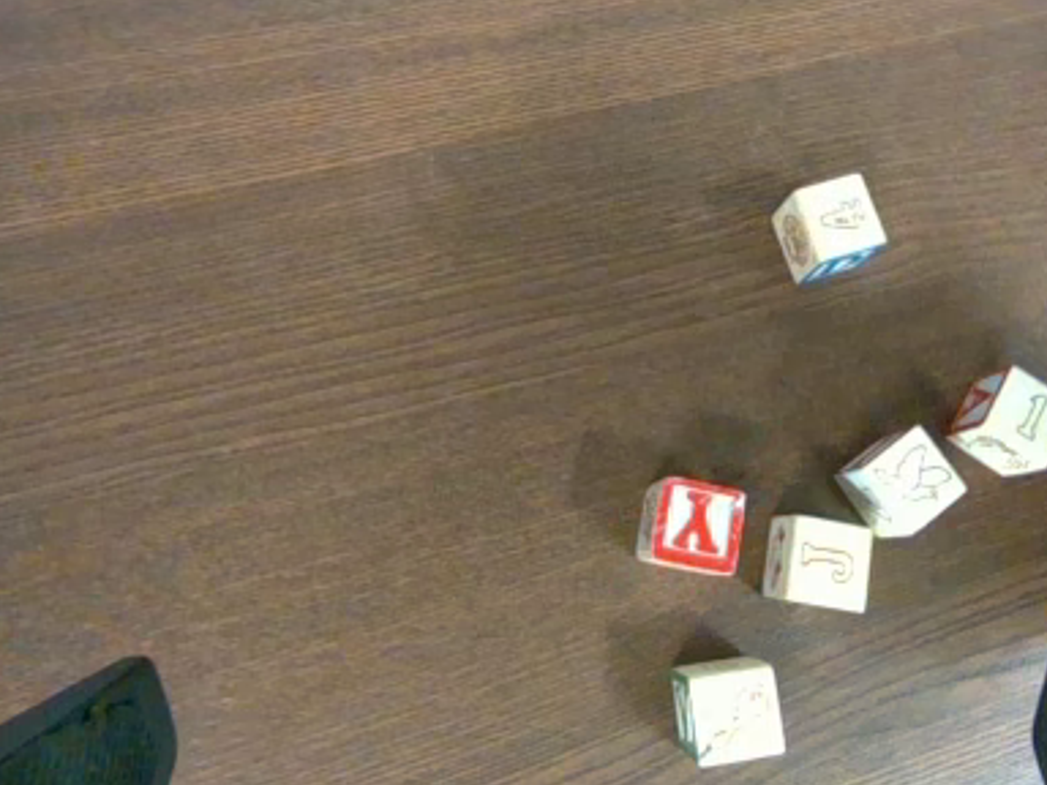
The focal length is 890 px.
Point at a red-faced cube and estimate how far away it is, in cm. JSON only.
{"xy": [691, 532], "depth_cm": 31.1}
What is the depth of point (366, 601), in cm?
32.1
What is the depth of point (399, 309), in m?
0.345
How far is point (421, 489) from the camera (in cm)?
33.2
